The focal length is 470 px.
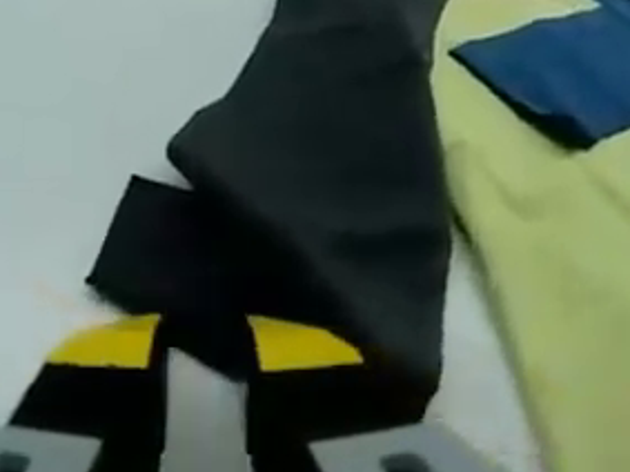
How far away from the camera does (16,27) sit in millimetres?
207

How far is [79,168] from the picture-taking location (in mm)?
161

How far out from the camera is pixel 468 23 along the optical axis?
262mm

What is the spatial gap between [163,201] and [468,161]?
0.124m

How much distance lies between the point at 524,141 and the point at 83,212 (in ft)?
0.629

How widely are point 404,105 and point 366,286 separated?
0.082 meters

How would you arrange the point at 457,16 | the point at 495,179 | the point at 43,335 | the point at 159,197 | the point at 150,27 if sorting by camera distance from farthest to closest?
the point at 457,16 → the point at 150,27 → the point at 495,179 → the point at 159,197 → the point at 43,335

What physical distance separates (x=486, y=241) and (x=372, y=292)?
0.057 m

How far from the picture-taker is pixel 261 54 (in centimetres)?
19.6

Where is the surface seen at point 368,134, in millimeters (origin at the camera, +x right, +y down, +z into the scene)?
(20, -37, 172)

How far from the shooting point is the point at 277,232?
0.463ft

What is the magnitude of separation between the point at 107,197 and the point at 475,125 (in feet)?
0.527

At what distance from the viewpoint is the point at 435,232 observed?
0.152m

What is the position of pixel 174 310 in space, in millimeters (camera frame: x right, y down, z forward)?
(-41, 24, 138)

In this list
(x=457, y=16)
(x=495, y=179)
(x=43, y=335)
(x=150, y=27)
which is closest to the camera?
(x=43, y=335)

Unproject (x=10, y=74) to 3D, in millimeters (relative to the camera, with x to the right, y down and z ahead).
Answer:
(-148, -75, 185)

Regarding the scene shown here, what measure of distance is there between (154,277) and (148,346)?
45mm

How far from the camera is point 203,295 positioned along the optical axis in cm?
14.2

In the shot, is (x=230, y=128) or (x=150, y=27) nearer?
(x=230, y=128)

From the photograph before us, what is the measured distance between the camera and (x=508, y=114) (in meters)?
0.215

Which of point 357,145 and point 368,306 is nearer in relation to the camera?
point 368,306

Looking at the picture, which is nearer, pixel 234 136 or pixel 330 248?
pixel 330 248

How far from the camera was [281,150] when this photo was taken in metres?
0.162
